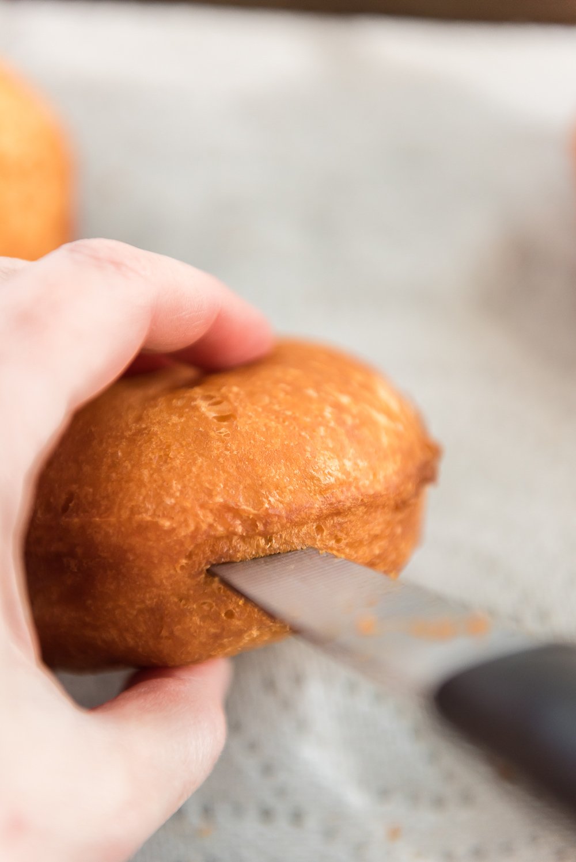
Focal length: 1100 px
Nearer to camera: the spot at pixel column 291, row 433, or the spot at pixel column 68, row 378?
spot at pixel column 68, row 378

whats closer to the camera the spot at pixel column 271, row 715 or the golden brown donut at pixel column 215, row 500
golden brown donut at pixel column 215, row 500

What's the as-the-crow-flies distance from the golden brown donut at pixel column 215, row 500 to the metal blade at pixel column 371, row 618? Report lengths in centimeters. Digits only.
3

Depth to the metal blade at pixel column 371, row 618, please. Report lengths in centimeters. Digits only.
19

